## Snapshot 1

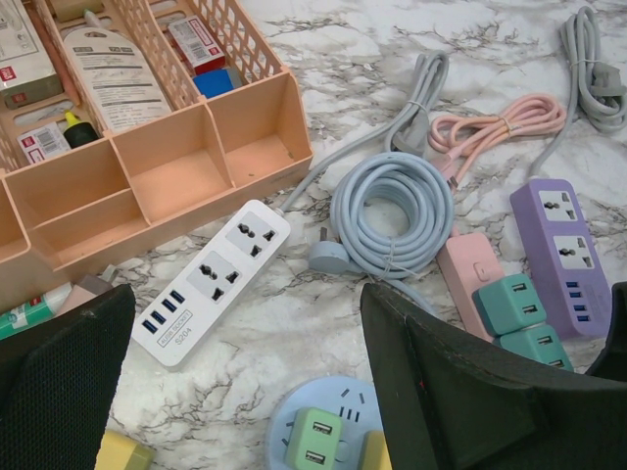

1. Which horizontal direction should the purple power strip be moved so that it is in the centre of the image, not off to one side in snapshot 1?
Left
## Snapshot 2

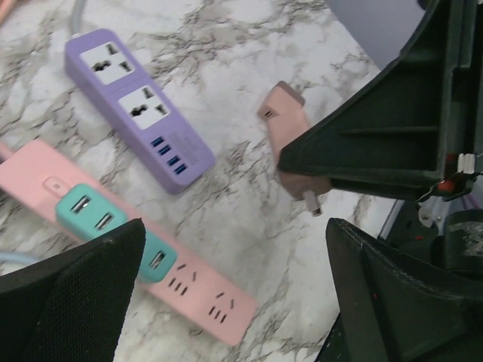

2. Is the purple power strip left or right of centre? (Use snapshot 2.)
Left
